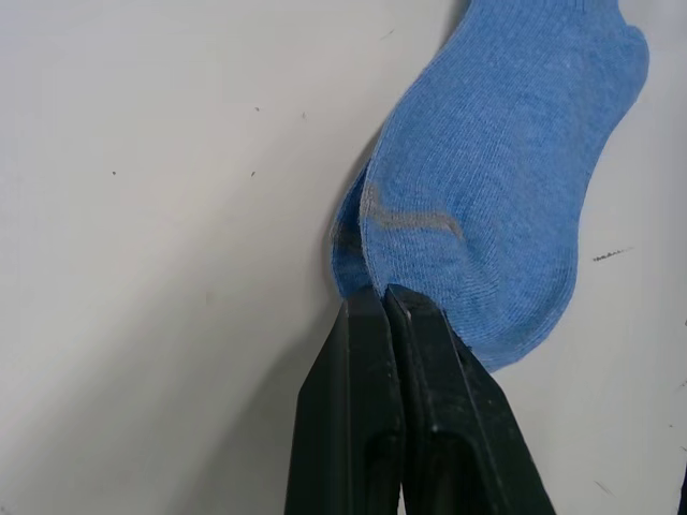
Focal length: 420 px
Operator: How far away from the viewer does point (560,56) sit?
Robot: Its depth is about 15.4 centimeters.
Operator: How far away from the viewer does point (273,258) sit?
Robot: Its depth is about 13.6 centimeters.
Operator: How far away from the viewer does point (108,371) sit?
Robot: Its depth is about 11.5 centimeters.
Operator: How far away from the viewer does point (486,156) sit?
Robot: Its depth is about 13.2 centimeters.
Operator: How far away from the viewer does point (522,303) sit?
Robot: Its depth is about 12.3 centimeters.
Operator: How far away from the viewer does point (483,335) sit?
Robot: Its depth is about 11.4 centimeters.
